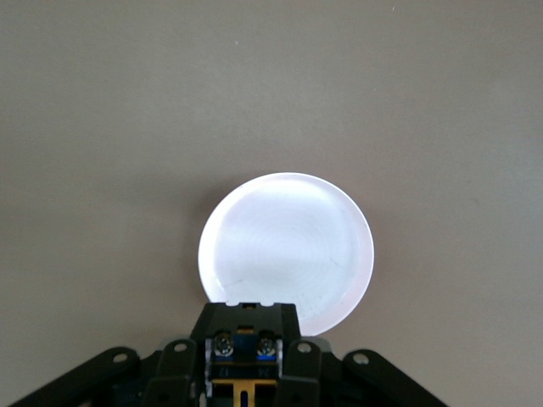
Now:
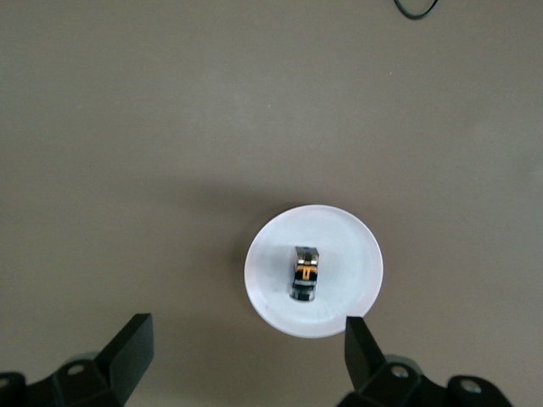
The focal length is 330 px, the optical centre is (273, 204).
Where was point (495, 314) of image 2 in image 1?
[506, 317]
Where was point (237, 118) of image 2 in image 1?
[195, 58]
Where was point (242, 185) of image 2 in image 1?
[199, 146]
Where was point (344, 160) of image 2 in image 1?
[329, 119]
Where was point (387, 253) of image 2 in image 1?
[379, 239]
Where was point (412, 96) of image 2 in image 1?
[419, 40]
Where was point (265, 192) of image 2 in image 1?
[229, 157]
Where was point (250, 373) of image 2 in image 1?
hidden
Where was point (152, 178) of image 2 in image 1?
[82, 133]
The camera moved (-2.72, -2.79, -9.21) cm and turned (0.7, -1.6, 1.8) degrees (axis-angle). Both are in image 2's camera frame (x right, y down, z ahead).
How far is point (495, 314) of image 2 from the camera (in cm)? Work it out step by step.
In image 1: (506, 317)
Lens distortion: small
With the camera's turn undone = (506, 317) rotated by (-0.7, 1.6, -1.8) degrees = (525, 316)
Disparity in x = 525 - 495 = 30 px
Pixels from centre = 525 - 273 = 252 px
Depth = (focal length * move right - pixels from centre * move ahead) / disparity = (330 * (-2.72) - 252 * (-9.21)) / 30 = (-897.6 - (-2320.92)) / 30 = 1423.32 / 30 = 47.4 cm
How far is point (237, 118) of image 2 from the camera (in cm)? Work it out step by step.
In image 1: (195, 58)
Lens distortion: small
With the camera's turn undone = (195, 58) rotated by (-0.7, 1.6, -1.8) degrees = (201, 66)
Disparity in y = 66 - 118 = -52 px
Pixels from centre = 66 - 204 = -138 px
Depth = (focal length * move down - pixels from centre * move ahead) / disparity = (330 * (-2.79) - (-138) * (-9.21)) / (-52) = (-920.7 - 1270.98) / (-52) = -2191.68 / (-52) = 42.1 cm
